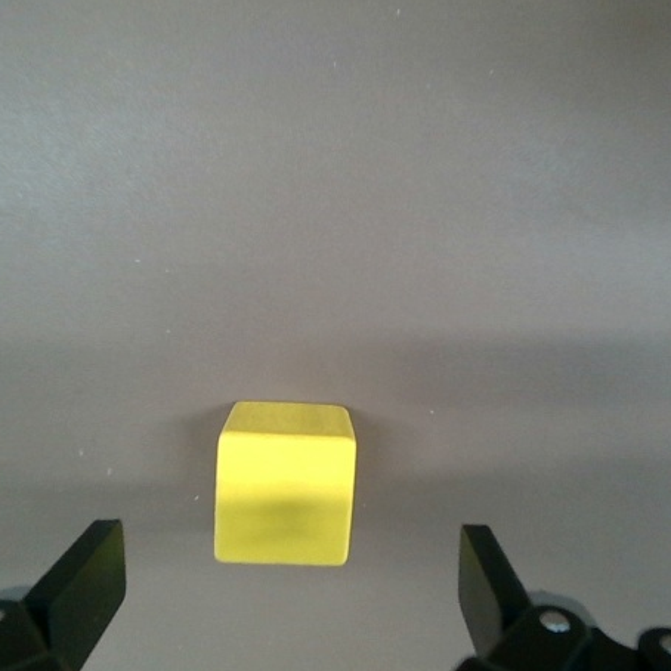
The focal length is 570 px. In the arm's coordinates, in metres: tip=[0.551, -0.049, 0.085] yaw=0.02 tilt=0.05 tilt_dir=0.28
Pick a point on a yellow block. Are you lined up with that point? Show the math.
Yellow block: at (283, 485)
Where the gripper would land: (298, 483)
Gap right in the picture ≈ -0.006 m
Gap up in the picture ≈ 0.000 m
Picture right, in the arm's axes = (cos(yaw), sin(yaw)) = (cos(0.02), sin(0.02)) = (1.000, 0.020)
Picture up, in the arm's axes = (-sin(yaw), cos(yaw)) = (-0.020, 1.000)
Move = gap right × picture right + gap up × picture up = -0.006 × (1.000, 0.020) + 0.000 × (-0.020, 1.000) = (-0.006, 0.000) m
Target = tip + move = (0.551, -0.049) + (-0.006, 0.000) = (0.545, -0.049) m
Length of the move = √((-0.006)² + 0.000²) = 0.006 m
Lined up (within 0.02 m)? 0.006 < 0.02, so yes
